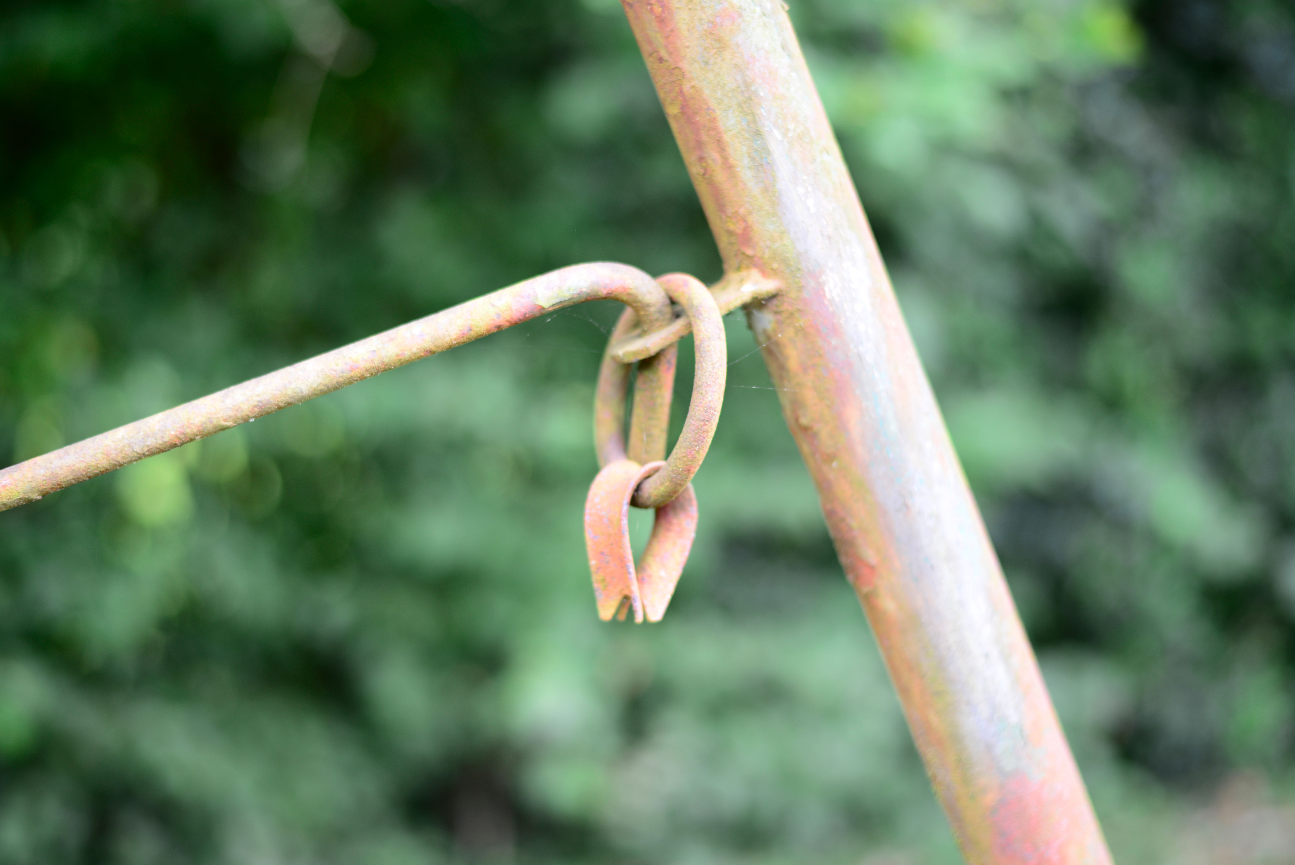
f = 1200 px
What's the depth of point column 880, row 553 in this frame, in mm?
302
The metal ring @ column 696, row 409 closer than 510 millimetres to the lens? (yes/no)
yes
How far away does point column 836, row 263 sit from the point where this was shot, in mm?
293
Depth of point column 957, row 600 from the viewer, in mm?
304
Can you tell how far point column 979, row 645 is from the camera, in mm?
307
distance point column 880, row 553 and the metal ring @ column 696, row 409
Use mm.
67
